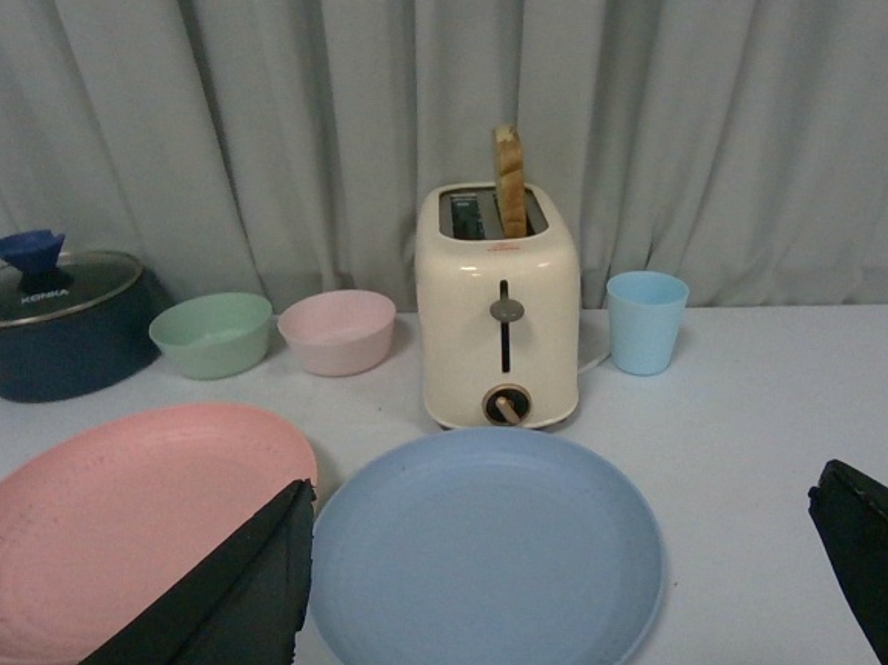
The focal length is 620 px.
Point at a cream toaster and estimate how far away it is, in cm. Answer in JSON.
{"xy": [496, 296], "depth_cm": 45.6}
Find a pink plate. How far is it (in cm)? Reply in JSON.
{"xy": [106, 516], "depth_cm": 45.4}
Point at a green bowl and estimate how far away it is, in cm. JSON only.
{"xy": [202, 330], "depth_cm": 67.7}
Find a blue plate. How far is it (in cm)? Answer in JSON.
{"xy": [490, 558], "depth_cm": 41.4}
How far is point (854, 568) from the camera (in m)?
0.089
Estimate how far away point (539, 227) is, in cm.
51.1
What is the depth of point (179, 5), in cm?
55.0
